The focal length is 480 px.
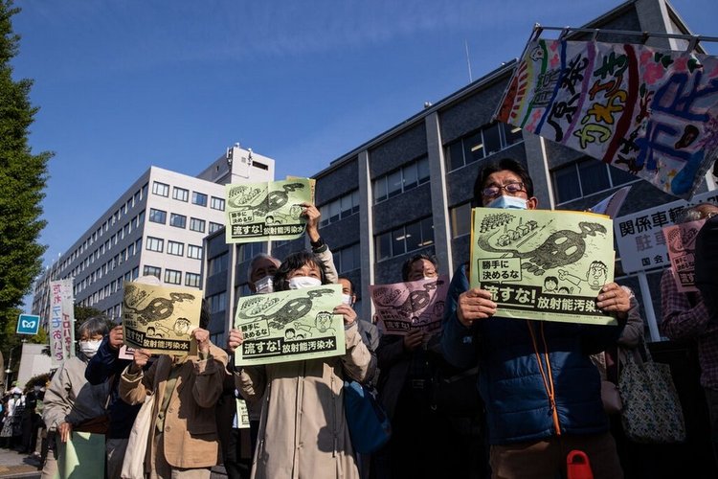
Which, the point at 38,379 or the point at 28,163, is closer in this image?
the point at 28,163

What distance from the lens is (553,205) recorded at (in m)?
17.1

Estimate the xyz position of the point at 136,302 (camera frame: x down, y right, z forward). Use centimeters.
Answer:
(43, -154, 330)

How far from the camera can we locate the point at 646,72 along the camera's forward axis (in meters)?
3.54

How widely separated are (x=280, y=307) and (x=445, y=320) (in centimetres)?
109

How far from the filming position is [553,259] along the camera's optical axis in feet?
6.48

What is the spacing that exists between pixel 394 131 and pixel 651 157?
829 inches

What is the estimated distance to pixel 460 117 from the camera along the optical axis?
69.3 feet

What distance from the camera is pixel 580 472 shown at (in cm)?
181

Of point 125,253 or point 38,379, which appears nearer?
point 38,379

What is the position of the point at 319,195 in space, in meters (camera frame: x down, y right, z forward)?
(-2.56, -2.34, 28.06)

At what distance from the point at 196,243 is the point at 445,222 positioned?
45.3m

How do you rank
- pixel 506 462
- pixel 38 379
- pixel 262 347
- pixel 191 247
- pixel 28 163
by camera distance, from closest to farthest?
pixel 506 462, pixel 262 347, pixel 28 163, pixel 38 379, pixel 191 247

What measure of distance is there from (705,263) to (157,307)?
3.13 metres

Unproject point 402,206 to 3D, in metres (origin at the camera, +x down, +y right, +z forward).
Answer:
(-1.57, 2.08, 22.75)

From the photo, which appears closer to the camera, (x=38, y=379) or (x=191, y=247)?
(x=38, y=379)

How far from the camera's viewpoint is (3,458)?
508 inches

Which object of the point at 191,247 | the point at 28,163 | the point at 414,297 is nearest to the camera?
the point at 414,297

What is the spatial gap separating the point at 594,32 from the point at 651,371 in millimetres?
2920

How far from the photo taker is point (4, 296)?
40.6 ft

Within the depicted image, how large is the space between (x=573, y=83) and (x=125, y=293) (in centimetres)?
396

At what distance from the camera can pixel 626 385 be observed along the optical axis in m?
2.91

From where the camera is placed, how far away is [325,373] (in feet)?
9.56
